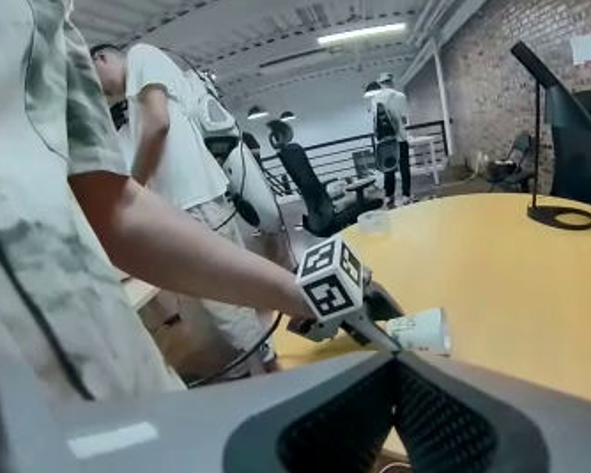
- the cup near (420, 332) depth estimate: 33.8 cm
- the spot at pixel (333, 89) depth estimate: 443.3 cm
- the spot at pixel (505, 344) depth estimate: 29.8 cm
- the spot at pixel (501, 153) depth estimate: 235.4 cm
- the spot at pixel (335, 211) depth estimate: 181.1 cm
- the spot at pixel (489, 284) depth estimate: 42.5 cm
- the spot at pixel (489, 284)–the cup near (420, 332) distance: 22.2 cm
